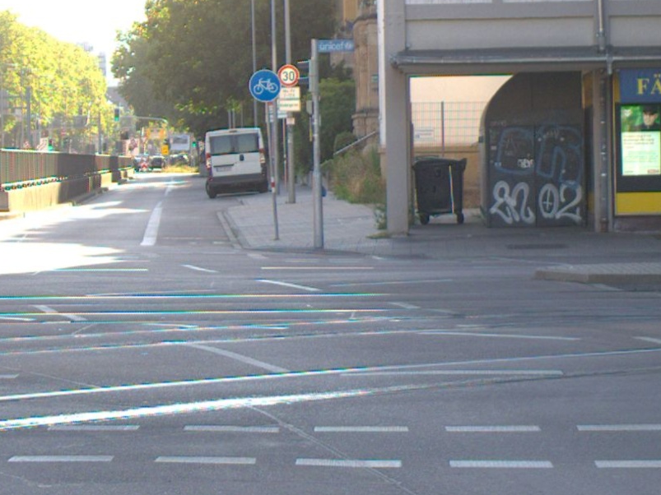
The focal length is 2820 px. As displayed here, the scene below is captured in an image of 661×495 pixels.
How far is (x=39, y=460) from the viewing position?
44.7ft

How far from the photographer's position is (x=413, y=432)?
1528cm

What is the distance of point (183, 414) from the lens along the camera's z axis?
53.0ft

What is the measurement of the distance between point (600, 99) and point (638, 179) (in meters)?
4.80

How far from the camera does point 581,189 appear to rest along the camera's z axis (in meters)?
53.0

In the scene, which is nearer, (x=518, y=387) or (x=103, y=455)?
(x=103, y=455)

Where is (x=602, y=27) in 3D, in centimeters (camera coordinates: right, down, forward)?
(475, -384, 4969)

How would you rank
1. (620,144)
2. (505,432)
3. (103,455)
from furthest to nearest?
(620,144) → (505,432) → (103,455)

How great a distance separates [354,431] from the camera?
15.0 meters

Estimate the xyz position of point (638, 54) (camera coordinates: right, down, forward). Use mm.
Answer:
(5190, -3233, 47841)

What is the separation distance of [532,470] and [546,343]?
8.16 metres

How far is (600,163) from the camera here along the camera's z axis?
52.9 metres

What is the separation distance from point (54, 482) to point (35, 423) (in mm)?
2703

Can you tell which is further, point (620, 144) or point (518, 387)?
point (620, 144)

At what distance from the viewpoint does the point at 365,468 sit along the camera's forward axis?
13.5 meters

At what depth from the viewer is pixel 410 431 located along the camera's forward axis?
15113mm

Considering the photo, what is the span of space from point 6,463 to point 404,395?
4271 mm

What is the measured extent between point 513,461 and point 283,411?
8.25 ft

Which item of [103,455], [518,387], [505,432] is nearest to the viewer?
[103,455]

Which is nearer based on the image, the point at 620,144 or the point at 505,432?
the point at 505,432

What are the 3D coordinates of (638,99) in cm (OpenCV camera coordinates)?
(537, -258, 4958)

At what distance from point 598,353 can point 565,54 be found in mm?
27602

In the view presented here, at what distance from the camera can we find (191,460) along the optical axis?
13.7 meters
